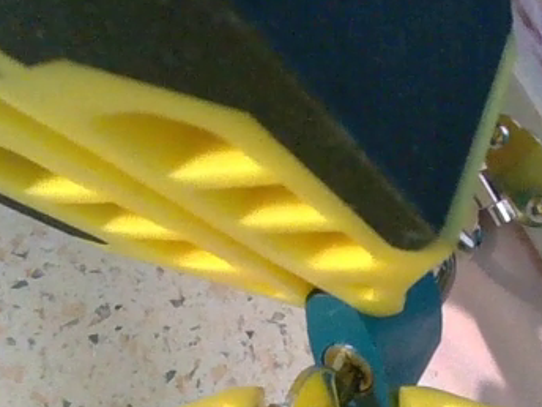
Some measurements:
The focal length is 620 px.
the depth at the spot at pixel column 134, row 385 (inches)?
~5.4in

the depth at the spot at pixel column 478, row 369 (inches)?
~5.5in

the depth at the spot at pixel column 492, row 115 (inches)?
~2.5in

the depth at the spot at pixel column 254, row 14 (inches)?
~1.2in

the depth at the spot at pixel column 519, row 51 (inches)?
~4.3in

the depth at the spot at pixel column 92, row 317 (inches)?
~5.5in

